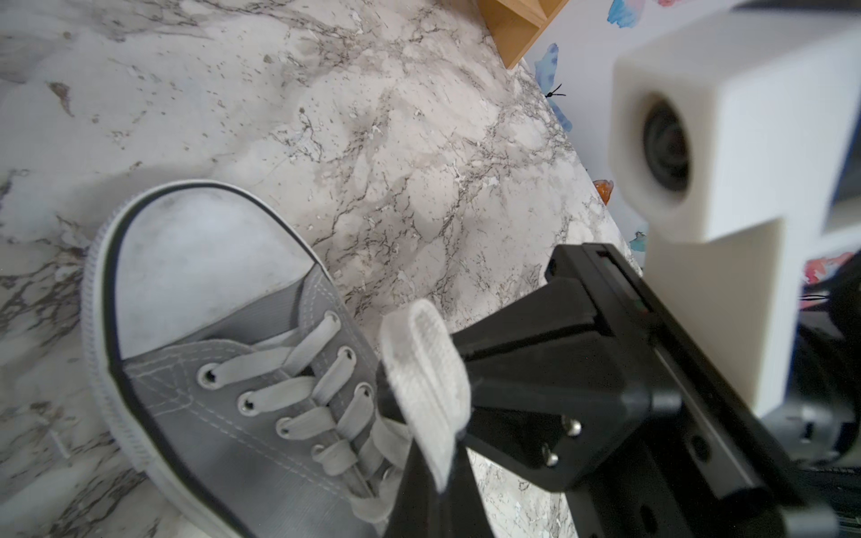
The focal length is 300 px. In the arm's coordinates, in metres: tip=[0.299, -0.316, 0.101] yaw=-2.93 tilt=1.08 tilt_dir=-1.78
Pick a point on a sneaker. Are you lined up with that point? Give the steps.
Sneaker: pixel (231, 359)
Going straight down, the gripper lands at: (332, 442)
Gap right in the image: about -0.056 m
Gap up in the image: about 0.024 m
Image right, in the arm's axes = (cos(yaw), sin(yaw)) = (cos(-2.93), sin(-2.93)) = (-0.978, -0.210)
Image up, in the arm's axes = (-sin(yaw), cos(yaw)) = (0.210, -0.978)
Move = gap right * image right + gap up * image up = -0.056 * (-0.978, -0.210) + 0.024 * (0.210, -0.978) = (0.060, -0.012) m
Target = tip + move = (0.299, -0.316) + (0.060, -0.012) = (0.359, -0.328) m
Distance to move = sqrt(0.060^2 + (-0.012)^2) = 0.061 m
Lined up (within 0.02 m)? 0.061 >= 0.02, so no
